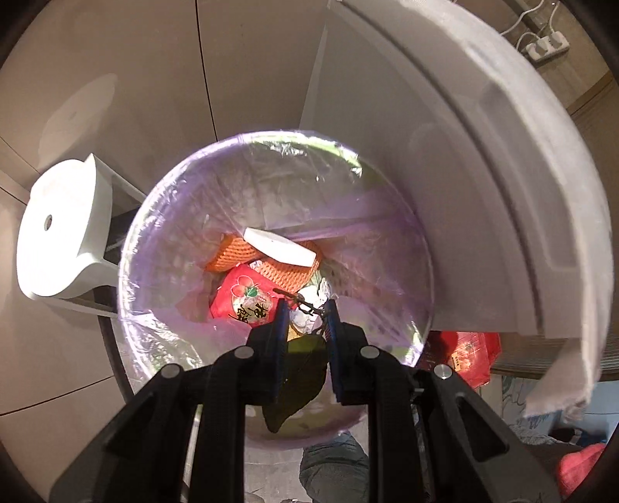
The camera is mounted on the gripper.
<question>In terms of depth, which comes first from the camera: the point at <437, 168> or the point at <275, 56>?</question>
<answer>point at <437, 168></answer>
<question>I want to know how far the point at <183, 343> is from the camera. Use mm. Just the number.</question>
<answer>158</answer>
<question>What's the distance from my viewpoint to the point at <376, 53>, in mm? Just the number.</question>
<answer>130</answer>
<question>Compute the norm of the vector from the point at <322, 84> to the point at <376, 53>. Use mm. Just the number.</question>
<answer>155</answer>
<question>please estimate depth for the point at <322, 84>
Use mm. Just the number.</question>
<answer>263</answer>
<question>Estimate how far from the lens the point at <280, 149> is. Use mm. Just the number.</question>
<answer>201</answer>
